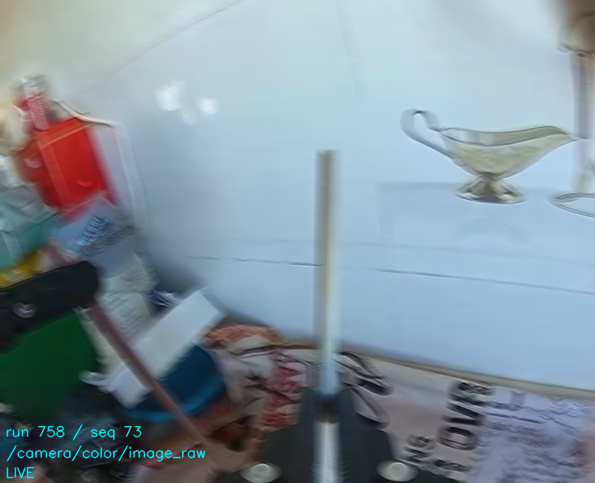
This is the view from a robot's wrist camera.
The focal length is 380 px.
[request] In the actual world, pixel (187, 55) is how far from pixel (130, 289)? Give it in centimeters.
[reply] Close to 29.9 centimetres.
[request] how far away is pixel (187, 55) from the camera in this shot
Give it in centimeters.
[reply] Its depth is about 36.2 centimetres.
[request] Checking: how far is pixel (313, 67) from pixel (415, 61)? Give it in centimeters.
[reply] They're about 8.9 centimetres apart.
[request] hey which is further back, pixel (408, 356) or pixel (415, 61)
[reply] Pixel (408, 356) is the farther one.
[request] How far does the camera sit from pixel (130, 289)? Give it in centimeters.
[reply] It's 46.2 centimetres away.
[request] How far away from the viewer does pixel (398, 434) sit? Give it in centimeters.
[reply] Approximately 37.6 centimetres.
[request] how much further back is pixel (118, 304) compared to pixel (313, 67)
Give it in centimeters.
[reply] Depth difference is 11.6 centimetres.
